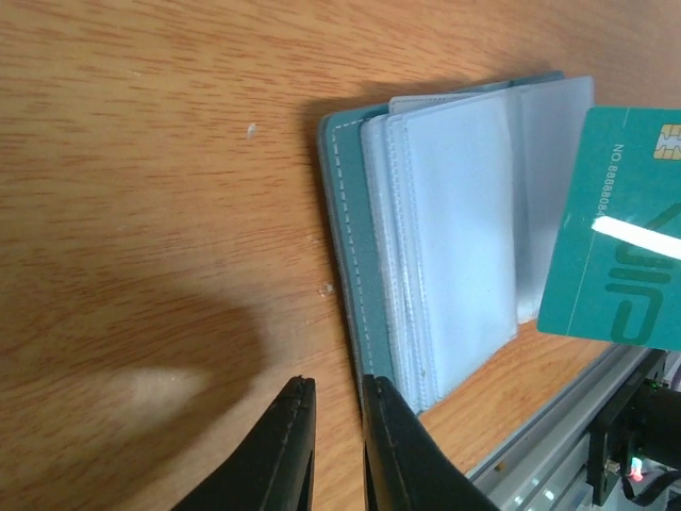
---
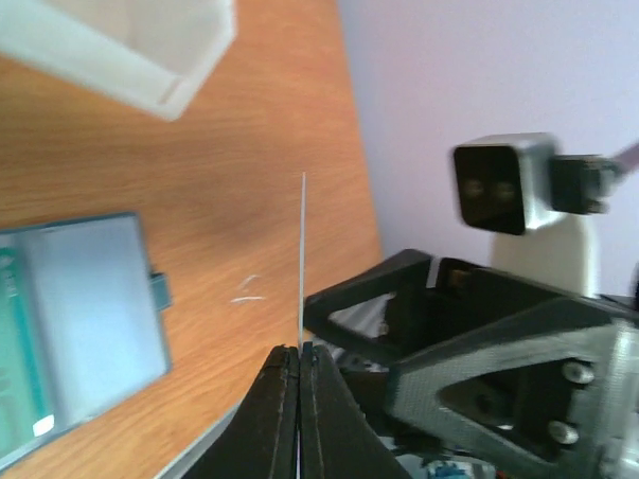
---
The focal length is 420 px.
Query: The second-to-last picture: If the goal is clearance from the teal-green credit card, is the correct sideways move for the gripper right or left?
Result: left
